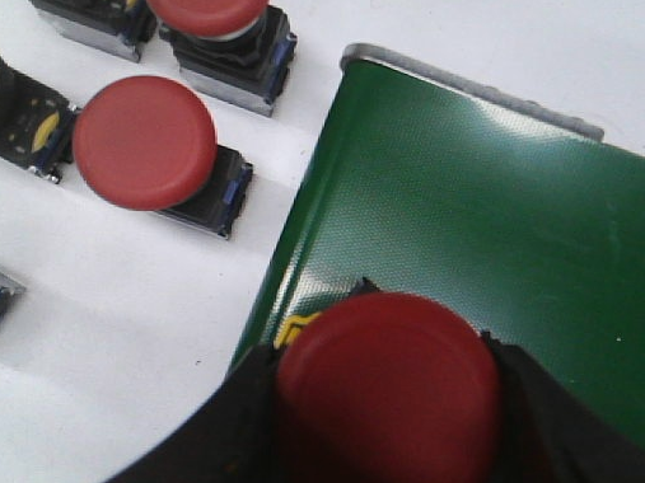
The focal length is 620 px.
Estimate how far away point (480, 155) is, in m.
0.183
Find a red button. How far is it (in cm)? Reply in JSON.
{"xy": [144, 139], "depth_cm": 17.1}
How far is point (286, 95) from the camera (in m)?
0.252
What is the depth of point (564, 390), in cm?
10.2
